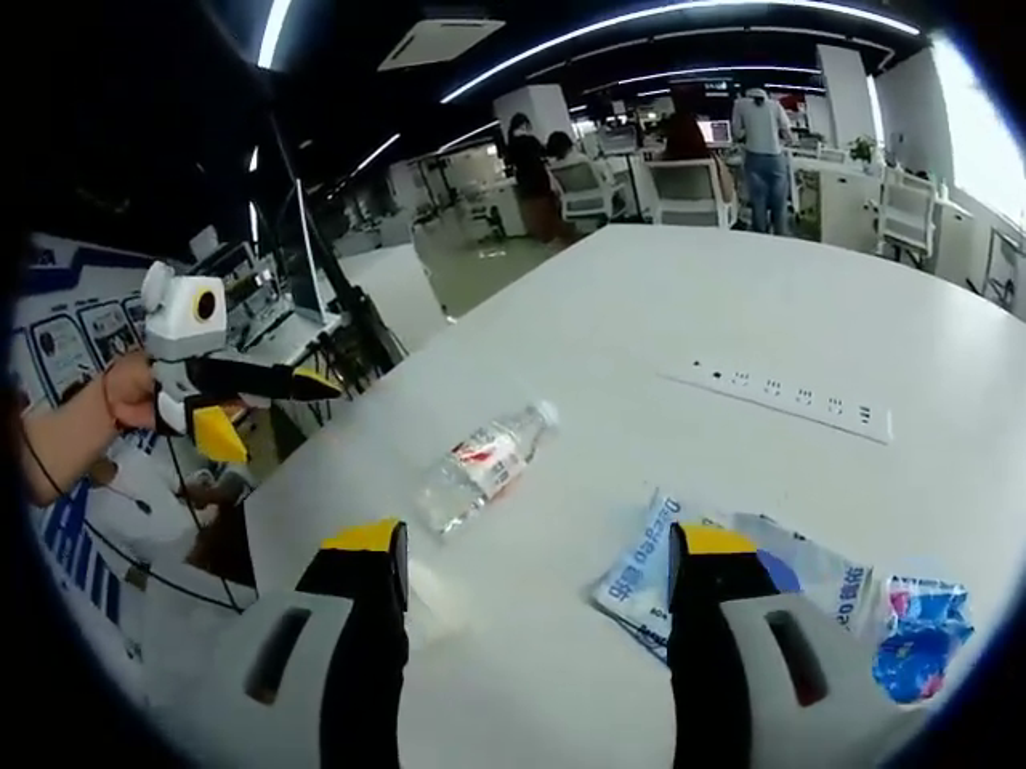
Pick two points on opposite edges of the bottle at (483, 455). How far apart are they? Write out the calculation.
True size ~ 5.8 cm
Opposite edges: (468, 437), (506, 484)
Size in pixels = sqrt((506 - 468)**2 + (484 - 437)**2) = 60 px
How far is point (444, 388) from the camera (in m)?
0.506
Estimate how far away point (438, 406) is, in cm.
47.4
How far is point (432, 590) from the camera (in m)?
0.251
